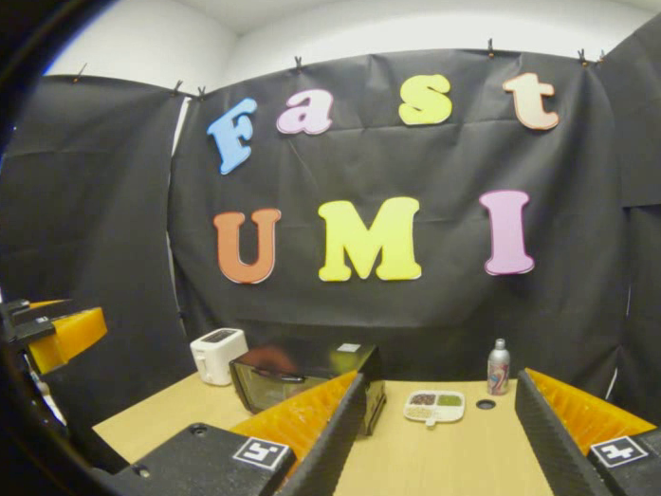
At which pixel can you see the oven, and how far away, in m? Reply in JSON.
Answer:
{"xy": [301, 380], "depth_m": 0.631}

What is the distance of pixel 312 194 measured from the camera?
42.19 inches

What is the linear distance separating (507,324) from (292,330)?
73.7cm

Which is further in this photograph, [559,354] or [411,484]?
[559,354]

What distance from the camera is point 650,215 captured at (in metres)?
0.486

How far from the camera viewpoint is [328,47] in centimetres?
109.2

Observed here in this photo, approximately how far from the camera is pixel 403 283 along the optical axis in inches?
37.00

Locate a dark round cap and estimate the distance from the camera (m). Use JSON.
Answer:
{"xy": [486, 404], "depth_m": 0.610}

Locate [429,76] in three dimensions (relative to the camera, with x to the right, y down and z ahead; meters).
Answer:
(0.301, -0.736, 0.917)

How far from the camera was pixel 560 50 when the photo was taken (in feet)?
2.285

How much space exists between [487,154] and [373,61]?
0.656 m

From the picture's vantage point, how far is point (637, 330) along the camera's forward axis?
1.702 feet

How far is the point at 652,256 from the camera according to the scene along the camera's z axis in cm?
47.5

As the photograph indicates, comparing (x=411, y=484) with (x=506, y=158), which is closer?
(x=411, y=484)

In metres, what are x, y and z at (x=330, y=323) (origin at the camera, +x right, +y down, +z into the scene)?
(-0.010, 0.299, 1.040)

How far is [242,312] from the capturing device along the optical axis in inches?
41.67

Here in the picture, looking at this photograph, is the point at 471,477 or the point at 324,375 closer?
the point at 471,477

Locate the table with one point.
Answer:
(433,489)

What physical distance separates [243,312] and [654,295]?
53.36 inches

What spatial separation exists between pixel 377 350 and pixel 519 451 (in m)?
0.468
